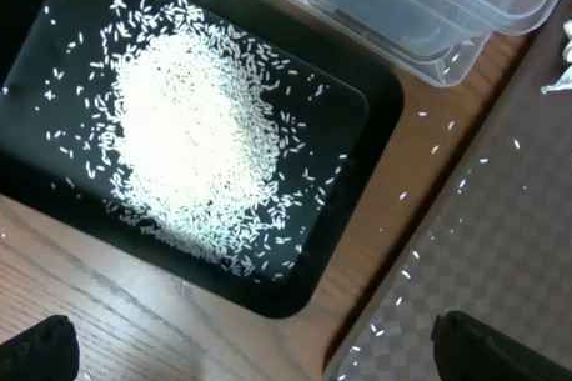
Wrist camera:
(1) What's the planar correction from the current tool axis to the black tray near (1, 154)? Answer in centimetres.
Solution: Left by 18.0 cm / down by 3.1 cm.
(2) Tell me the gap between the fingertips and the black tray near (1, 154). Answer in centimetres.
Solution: ~27.1 cm.
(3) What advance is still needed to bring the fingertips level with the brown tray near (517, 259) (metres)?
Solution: ~0.194 m.
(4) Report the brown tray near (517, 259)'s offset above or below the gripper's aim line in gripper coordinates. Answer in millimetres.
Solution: Down by 117 mm.
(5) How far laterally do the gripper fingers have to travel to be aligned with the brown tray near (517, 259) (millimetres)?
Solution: Right by 212 mm.
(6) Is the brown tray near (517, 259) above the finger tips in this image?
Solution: Yes.
